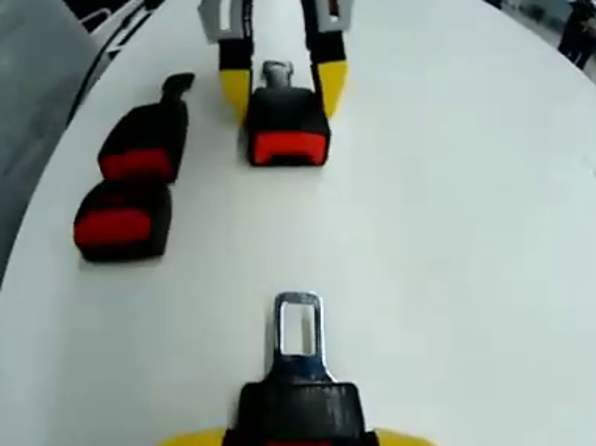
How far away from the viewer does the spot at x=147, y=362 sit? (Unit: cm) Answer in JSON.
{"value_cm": 14}

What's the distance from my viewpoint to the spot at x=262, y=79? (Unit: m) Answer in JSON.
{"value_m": 0.29}

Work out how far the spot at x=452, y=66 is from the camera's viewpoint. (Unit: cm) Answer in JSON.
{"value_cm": 38}

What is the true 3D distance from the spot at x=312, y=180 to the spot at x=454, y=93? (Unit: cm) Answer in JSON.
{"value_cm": 24}

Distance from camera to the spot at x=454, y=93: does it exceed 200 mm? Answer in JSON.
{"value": true}

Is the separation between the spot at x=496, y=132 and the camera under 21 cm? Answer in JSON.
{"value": false}

